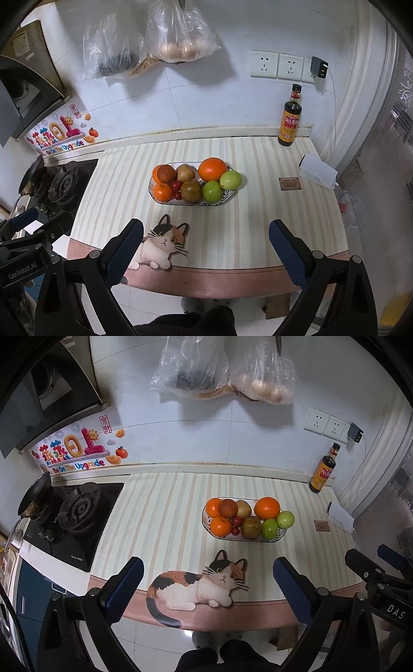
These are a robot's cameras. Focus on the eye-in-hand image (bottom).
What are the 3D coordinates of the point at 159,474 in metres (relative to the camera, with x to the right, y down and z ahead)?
(-0.203, -0.155, 0.638)

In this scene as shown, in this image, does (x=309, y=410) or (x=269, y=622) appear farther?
(x=309, y=410)

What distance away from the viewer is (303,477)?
59.8 cm

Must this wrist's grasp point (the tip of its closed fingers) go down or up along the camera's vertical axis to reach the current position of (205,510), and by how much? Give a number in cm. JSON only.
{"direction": "up", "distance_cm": 3.8}

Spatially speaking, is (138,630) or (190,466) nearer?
(190,466)

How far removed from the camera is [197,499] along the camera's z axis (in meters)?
0.560

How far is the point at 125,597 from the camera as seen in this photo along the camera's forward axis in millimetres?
78

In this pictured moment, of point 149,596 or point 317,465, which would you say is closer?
point 149,596

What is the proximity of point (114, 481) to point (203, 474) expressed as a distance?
1.337 feet

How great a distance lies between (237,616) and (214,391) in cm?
59.5

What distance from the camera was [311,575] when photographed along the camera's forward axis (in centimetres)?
38.5

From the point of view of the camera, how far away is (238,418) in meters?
0.442

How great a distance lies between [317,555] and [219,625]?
1.242ft

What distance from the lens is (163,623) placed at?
1.061ft

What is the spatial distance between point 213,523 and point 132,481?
1.367 feet

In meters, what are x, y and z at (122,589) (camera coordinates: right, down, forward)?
(-0.050, 0.047, 0.076)

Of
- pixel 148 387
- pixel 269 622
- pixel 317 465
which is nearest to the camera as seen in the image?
pixel 269 622

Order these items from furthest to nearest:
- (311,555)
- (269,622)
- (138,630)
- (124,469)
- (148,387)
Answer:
1. (138,630)
2. (124,469)
3. (311,555)
4. (148,387)
5. (269,622)

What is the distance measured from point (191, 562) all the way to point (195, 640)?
0.807 meters

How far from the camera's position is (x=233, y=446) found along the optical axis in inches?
21.08

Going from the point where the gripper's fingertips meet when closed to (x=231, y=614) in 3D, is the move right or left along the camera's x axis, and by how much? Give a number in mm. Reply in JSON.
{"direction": "right", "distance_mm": 62}

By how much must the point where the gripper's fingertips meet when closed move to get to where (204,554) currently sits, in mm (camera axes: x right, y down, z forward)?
(-7, 88, 313)

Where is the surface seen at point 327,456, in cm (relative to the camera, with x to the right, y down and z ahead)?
(46.6, -21.2, 45.9)

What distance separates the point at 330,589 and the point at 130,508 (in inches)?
29.71

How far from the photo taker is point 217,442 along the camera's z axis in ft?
1.724

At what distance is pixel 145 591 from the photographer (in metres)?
0.373

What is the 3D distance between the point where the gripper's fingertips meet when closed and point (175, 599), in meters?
0.317
